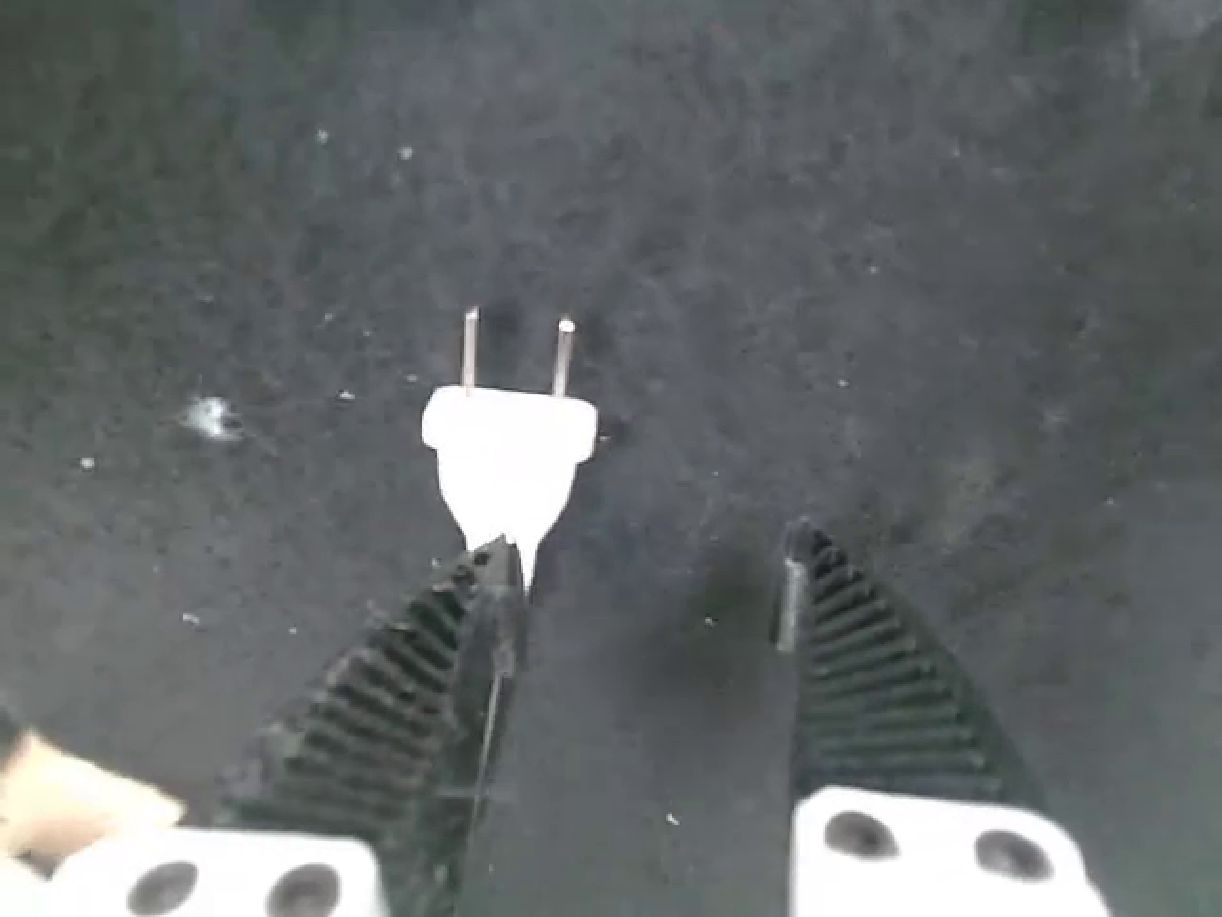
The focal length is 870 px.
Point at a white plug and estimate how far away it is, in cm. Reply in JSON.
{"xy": [508, 447], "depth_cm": 12.9}
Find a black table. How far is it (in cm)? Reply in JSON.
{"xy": [955, 232], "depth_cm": 12.1}
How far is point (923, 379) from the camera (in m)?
0.131
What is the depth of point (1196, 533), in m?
0.144
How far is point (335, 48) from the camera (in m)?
0.109
